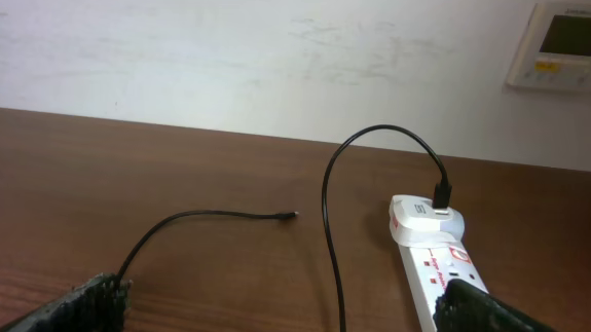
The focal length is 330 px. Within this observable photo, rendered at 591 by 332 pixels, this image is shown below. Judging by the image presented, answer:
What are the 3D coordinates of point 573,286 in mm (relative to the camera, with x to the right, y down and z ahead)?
(289, 126, 353)

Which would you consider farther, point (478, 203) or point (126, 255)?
point (478, 203)

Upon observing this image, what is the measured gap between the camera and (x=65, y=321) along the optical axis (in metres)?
0.068

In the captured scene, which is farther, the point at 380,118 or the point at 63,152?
the point at 380,118

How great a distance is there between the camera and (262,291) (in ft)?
1.002

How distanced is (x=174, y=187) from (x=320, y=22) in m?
0.338

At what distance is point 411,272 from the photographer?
0.322m

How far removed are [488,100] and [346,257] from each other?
0.402 metres

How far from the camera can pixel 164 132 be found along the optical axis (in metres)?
0.602

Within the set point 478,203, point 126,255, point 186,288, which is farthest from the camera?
point 478,203

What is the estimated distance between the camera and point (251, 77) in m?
0.579

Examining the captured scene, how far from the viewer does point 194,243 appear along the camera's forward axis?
0.354 m

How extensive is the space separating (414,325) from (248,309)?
14.5 centimetres

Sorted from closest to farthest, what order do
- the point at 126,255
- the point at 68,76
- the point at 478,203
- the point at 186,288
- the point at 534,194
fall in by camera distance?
the point at 186,288 < the point at 126,255 < the point at 478,203 < the point at 534,194 < the point at 68,76

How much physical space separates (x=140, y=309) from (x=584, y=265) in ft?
1.547

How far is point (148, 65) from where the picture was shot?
579 millimetres

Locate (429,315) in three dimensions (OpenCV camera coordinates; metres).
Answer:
(0.111, 0.124, 0.278)

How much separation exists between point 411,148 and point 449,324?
56.3cm

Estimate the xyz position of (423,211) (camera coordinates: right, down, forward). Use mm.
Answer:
(131, 46, 343)

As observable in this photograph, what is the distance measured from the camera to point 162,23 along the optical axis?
1.787 feet

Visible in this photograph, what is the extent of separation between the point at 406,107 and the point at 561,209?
0.890 ft

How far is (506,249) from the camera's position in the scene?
1.301 feet

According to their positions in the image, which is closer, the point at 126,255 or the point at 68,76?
the point at 126,255
